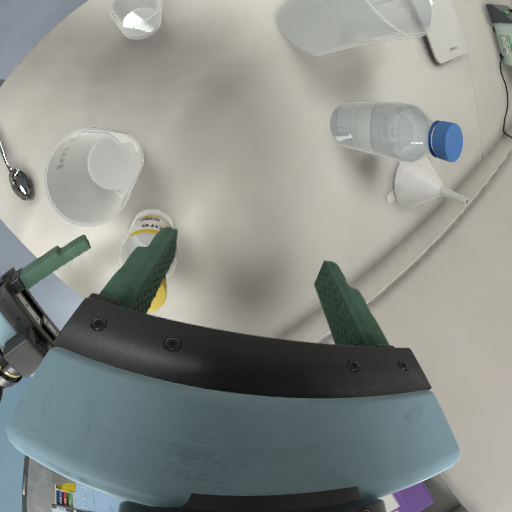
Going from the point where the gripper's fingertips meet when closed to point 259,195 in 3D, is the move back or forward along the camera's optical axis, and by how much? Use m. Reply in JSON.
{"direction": "forward", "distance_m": 0.159}

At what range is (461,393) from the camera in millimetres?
222

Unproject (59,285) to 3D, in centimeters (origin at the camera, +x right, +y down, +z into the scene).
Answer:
(-115.8, 17.4, 111.7)

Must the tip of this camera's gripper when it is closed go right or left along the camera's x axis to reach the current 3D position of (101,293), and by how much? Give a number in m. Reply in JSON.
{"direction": "left", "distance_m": 0.054}

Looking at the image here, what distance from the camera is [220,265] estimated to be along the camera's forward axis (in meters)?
0.345

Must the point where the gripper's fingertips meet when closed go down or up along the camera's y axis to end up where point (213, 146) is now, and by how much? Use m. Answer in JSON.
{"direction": "up", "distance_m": 0.129}

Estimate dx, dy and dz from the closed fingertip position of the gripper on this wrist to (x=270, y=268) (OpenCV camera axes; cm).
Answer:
(2.6, 1.8, 22.3)

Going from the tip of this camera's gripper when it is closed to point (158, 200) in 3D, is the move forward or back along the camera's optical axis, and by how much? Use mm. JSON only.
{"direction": "forward", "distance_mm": 121}

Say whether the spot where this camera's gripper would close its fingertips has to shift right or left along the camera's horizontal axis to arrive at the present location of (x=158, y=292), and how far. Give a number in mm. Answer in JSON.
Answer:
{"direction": "left", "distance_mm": 74}

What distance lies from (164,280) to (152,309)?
27 mm

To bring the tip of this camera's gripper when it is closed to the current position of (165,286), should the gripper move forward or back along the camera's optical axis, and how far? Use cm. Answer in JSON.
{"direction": "forward", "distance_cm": 3.6}

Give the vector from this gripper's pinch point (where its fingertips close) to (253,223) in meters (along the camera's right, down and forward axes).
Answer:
(0.000, -0.045, 0.176)

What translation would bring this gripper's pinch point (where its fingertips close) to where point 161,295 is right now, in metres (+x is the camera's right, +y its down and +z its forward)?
(-0.072, 0.030, 0.033)

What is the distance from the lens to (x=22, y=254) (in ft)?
3.108

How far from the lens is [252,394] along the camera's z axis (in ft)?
0.162

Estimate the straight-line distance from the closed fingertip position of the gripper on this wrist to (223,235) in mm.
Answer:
178

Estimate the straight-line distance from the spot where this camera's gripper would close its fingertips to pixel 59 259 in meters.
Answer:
0.164

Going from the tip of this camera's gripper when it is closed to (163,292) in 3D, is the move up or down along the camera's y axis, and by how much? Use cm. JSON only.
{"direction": "down", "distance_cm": 2.8}
